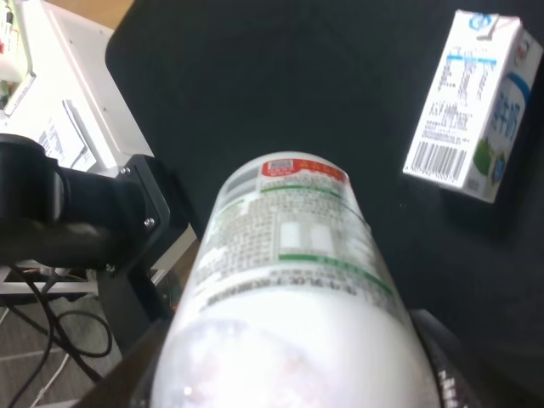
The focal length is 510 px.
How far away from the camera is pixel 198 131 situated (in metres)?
0.539

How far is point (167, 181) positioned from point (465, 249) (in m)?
0.294

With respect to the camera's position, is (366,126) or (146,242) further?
(146,242)

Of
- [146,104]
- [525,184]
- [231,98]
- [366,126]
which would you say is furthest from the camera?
[146,104]

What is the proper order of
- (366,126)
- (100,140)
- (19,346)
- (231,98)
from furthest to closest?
1. (19,346)
2. (100,140)
3. (231,98)
4. (366,126)

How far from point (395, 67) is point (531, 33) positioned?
9.9cm

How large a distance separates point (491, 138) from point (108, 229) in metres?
0.326

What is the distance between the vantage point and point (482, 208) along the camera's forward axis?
365 millimetres

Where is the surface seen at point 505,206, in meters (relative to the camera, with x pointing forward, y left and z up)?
(0.356, -0.162, 0.001)

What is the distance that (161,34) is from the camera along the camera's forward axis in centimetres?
58.8

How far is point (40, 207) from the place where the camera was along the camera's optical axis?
399 millimetres

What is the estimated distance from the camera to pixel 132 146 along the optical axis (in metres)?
1.347

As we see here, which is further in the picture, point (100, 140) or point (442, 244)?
point (100, 140)

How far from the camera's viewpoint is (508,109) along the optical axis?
13.01 inches

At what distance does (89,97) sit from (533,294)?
1184 millimetres

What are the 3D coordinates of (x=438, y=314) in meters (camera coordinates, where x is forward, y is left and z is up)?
(0.376, -0.122, -0.078)

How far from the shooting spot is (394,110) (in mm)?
412

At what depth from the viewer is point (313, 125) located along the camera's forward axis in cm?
45.7

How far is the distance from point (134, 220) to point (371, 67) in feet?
0.850

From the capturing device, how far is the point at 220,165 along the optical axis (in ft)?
1.695

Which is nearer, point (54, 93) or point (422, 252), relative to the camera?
point (422, 252)

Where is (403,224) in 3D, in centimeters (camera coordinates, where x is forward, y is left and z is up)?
(39.8, -10.3, -1.3)

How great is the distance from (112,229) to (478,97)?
0.326m
